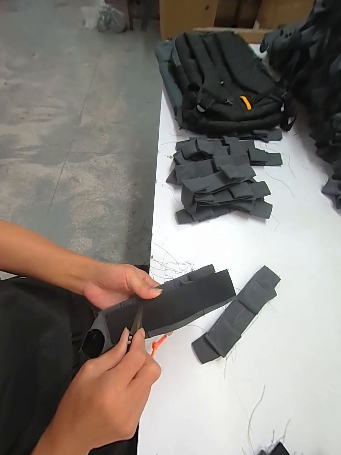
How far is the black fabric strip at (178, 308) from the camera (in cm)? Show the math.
Opposite edges: (108, 330), (233, 287)
Real size ~ 17.6 cm
Size in pixels = sqrt((233 - 108)**2 + (330 - 287)**2) = 132 px
Focal length ~ 180 px
Distance = focal length * real size / size in pixels = 180 * 17.6 / 132 = 24.0 cm
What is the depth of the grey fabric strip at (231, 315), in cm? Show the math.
Opposite edges: (276, 274), (199, 360)
Real size ~ 22.8 cm
Size in pixels = sqrt((276 - 199)**2 + (360 - 274)**2) = 115 px
Distance = focal length * real size / size in pixels = 180 * 22.8 / 115 = 35.7 cm
